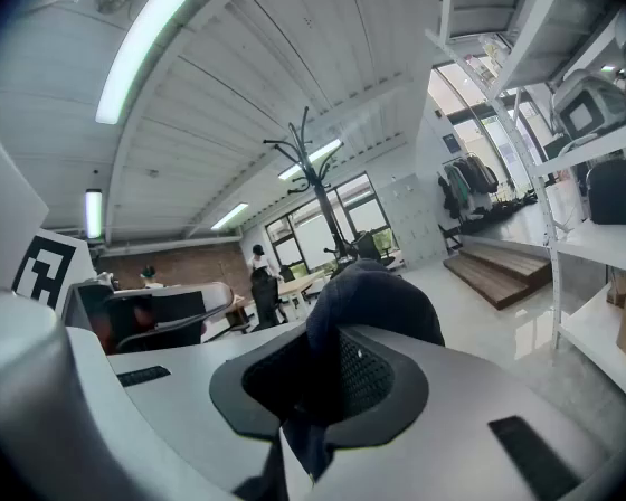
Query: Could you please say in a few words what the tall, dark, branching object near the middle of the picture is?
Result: A black coat stand
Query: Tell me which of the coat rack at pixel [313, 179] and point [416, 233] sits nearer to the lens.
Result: The coat rack at pixel [313, 179]
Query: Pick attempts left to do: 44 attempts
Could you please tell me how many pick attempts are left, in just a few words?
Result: 44 attempts
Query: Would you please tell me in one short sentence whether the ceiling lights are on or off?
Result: The ceiling lights are on.
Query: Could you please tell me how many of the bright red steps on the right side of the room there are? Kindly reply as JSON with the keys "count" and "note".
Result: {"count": 2, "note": "The steps are brown, not bright red."}
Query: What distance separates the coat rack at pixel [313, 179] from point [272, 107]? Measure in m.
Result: 1.77 m
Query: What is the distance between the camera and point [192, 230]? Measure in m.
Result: 3.62 m
